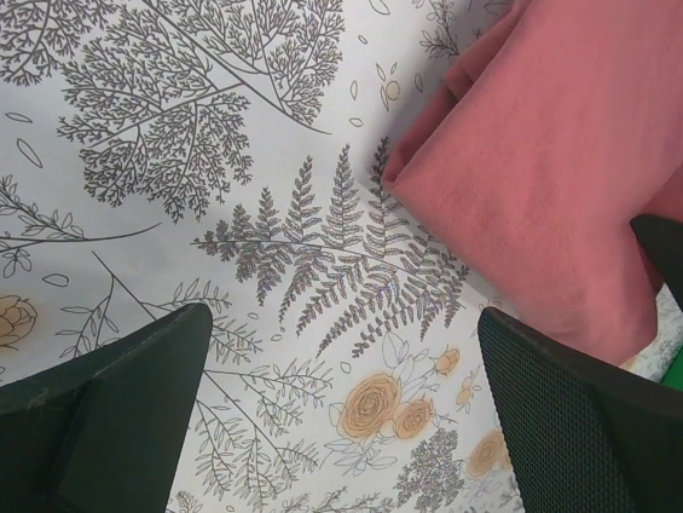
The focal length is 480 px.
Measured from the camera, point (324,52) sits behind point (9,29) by 5.0cm.
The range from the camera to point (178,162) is 15.5cm.
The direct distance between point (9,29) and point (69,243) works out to 5.9cm.
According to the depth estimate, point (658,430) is 6.3cm from the camera.
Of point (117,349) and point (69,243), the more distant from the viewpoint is point (69,243).
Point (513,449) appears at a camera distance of 11.7cm.
